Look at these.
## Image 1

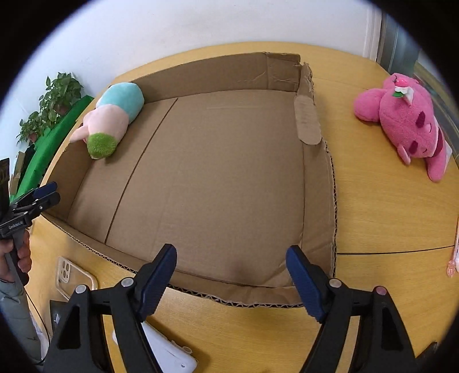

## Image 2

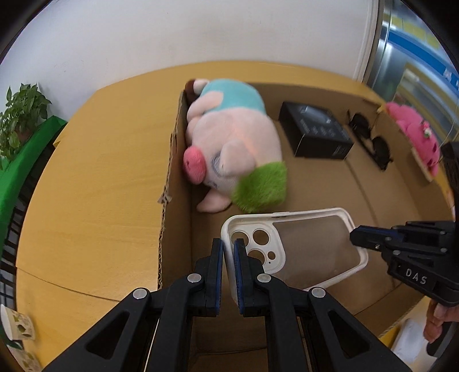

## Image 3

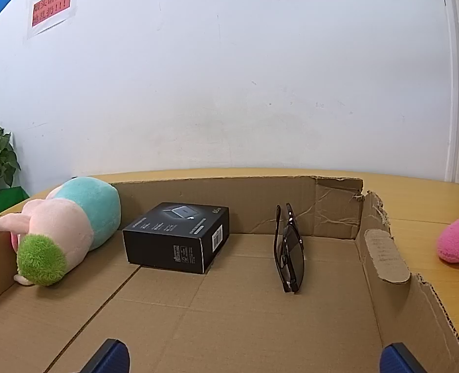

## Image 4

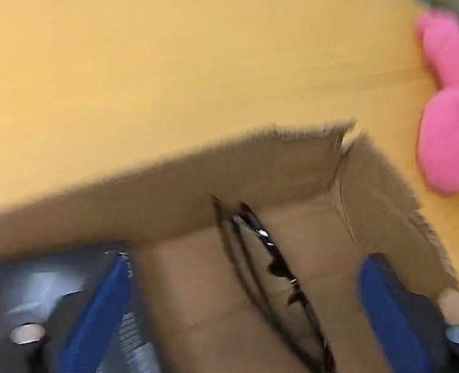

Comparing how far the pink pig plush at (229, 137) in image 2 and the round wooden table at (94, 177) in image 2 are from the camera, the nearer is the pink pig plush.
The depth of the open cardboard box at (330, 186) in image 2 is 8.8 in.
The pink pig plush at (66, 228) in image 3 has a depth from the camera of 12.1 in.
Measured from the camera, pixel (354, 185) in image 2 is 8.9 in away.
